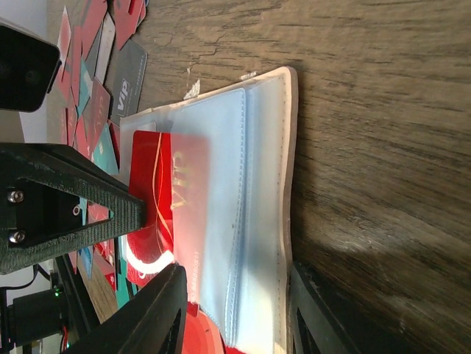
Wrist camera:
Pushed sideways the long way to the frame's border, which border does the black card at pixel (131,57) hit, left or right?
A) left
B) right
B
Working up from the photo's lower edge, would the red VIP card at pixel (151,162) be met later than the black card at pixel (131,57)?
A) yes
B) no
B
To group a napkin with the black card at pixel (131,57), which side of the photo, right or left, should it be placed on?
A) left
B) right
A
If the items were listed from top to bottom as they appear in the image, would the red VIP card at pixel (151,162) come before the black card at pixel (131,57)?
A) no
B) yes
A
